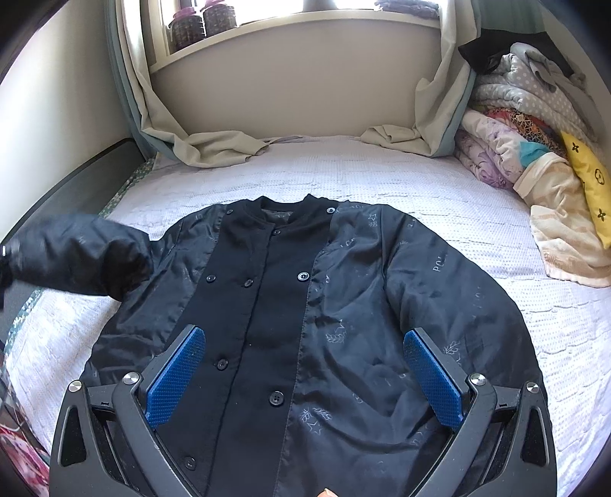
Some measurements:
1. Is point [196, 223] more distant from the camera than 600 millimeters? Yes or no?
no
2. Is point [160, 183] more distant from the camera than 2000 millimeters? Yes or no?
no
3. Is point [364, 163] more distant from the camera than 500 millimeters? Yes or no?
yes
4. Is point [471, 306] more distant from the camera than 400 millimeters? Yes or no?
no
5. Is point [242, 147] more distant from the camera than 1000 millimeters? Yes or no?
no
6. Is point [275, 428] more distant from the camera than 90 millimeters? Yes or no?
yes
